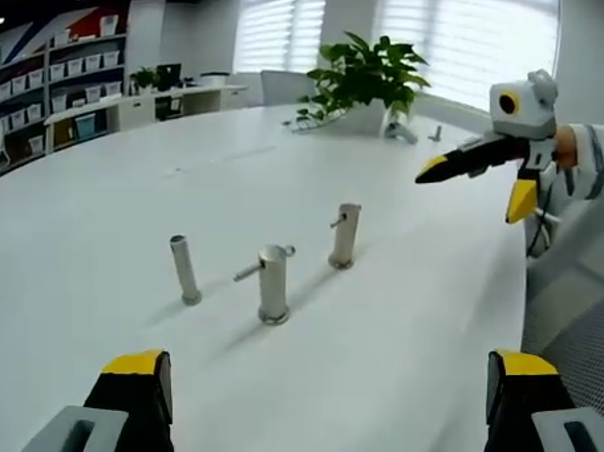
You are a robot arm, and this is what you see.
Check which of the spot at (202, 369) and the spot at (389, 16) is farther from the camera.
the spot at (389, 16)
Estimate the distance between the camera and the spot at (333, 39). I need it in m. Round it.
approx. 2.5 metres
Which of the spot at (345, 373) or the spot at (217, 77) is the shorter distance from the camera?
the spot at (345, 373)
Depth reading at the spot at (444, 43) (m)? Round it.
approx. 1.8 metres
Could you tell me how far apart the spot at (389, 16) and the spot at (202, 369) really are (m)? Round it.
approx. 2.9 metres
